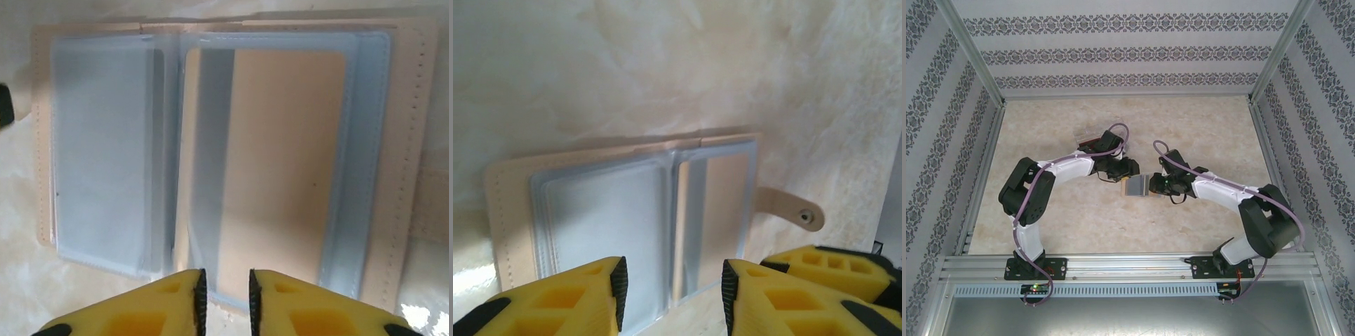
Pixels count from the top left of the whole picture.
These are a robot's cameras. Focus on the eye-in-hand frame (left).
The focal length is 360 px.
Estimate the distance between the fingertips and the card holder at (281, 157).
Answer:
About 4.6 centimetres from the card holder at (281, 157).
